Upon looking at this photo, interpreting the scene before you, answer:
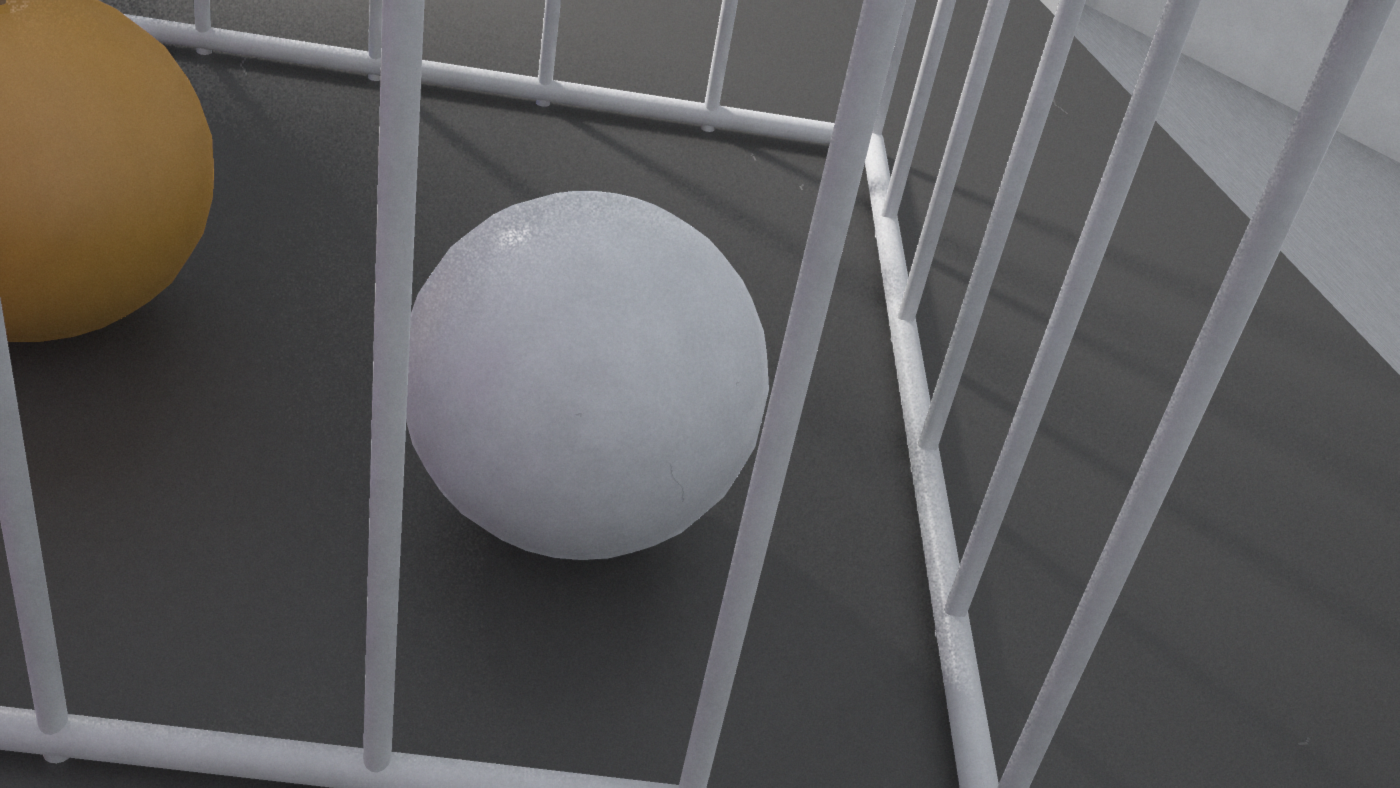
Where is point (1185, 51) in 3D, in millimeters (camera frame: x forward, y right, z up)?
(3108, 1048, 739)

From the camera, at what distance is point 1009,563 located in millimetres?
278

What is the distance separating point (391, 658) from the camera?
19.7cm

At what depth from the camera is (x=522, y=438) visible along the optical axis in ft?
0.729

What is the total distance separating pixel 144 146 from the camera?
10.19 inches

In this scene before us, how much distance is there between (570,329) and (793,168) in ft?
0.614

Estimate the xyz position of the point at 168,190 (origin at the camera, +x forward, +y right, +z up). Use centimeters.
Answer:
(26.5, -9.8, 3.7)

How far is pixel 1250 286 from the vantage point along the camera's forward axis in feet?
0.515

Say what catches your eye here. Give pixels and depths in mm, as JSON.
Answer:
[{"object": "ball", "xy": [585, 375], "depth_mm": 220}]

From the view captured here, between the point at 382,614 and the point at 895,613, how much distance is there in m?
0.106

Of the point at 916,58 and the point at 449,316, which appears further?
the point at 916,58

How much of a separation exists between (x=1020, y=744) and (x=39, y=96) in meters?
0.193

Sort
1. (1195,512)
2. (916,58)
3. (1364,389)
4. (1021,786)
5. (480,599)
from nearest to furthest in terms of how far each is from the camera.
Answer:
(1021,786), (480,599), (1195,512), (1364,389), (916,58)

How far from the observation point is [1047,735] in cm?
20.2

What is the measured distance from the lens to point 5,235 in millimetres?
248

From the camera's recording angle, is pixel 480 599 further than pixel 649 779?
Yes

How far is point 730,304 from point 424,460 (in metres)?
0.057

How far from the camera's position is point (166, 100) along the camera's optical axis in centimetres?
26.6
